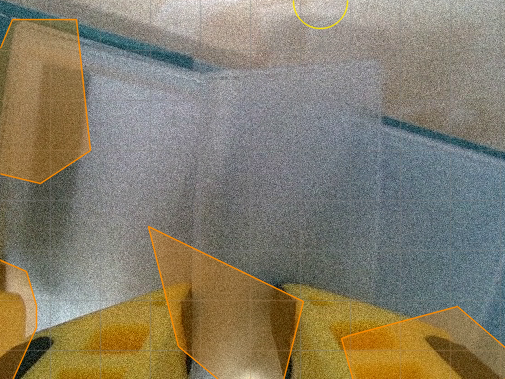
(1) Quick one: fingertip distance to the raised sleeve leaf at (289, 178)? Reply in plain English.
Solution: I estimate 3.6 cm.
